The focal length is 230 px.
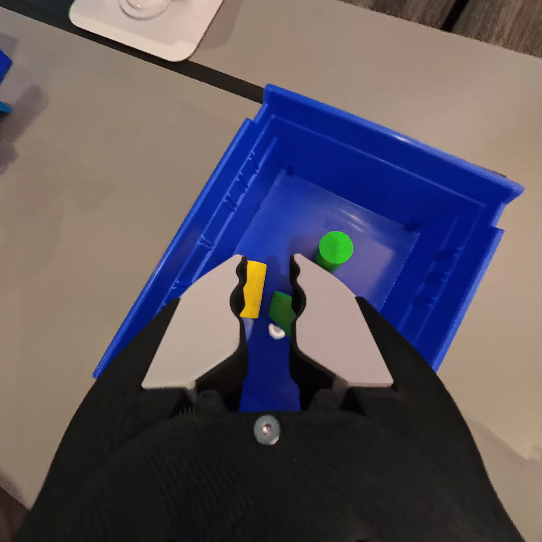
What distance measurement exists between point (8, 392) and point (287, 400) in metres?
0.359

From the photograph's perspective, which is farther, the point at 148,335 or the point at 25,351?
the point at 25,351

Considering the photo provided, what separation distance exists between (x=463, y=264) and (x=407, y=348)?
0.148 metres

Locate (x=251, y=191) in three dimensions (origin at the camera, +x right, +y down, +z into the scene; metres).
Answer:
(-0.021, -0.086, 0.245)

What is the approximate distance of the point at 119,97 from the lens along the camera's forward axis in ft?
1.086

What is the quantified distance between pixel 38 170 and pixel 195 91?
0.256 meters

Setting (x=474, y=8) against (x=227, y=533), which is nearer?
(x=227, y=533)

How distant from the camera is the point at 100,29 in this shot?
0.344 metres

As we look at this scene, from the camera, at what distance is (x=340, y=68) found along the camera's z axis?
0.301 m

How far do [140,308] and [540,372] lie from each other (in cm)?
39.4

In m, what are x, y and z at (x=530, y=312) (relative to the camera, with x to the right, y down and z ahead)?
(0.277, 0.044, 0.243)

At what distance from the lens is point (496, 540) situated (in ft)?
0.129

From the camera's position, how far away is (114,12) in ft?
1.133

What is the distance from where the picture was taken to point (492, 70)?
27.9cm

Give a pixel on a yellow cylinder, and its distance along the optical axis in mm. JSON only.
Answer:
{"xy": [253, 288], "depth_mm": 243}

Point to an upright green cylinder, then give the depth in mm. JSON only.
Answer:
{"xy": [334, 249], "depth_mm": 208}

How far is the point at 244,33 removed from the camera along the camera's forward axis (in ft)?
1.057

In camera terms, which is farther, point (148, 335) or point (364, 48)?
point (364, 48)

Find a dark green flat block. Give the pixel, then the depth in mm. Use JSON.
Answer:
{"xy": [281, 310], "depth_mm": 233}

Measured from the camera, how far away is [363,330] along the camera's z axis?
0.080 metres
